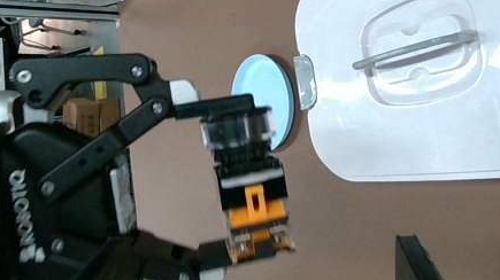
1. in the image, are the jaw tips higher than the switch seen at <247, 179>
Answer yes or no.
No.
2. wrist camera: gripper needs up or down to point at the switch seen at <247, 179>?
It has to go up to point at the switch seen at <247, 179>.
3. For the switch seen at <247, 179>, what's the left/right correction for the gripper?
Something like 0.9 centimetres left.
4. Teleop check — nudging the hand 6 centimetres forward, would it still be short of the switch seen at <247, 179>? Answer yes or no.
No.
